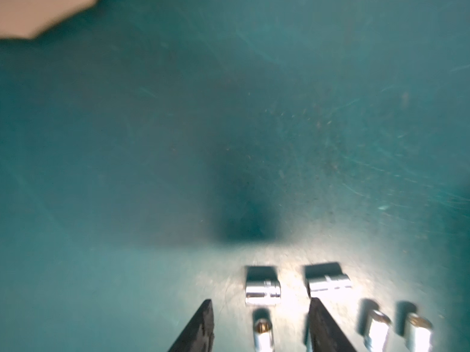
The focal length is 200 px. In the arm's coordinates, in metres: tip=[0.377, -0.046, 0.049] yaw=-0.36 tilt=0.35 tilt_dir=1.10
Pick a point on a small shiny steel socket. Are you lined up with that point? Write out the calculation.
Small shiny steel socket: pixel (417, 326)
Going straight down, the gripper lands at: (260, 256)
Error right in the picture: about 0.100 m
Error up in the picture: about -0.042 m
Picture right, in the arm's axes = (cos(yaw), sin(yaw)) = (cos(-0.36), sin(-0.36)) = (0.936, -0.352)
Picture up, in the arm's axes = (-sin(yaw), cos(yaw)) = (0.352, 0.936)
Move = error right * picture right + error up * picture up = 0.100 * (0.936, -0.352) + (-0.042) * (0.352, 0.936) = (0.079, -0.075) m
Target = tip + move = (0.377, -0.046) + (0.079, -0.075) = (0.456, -0.121) m
Distance to move = sqrt(0.079^2 + (-0.075)^2) = 0.109 m
Lined up (within 0.02 m)? 0.109 >= 0.02, so no
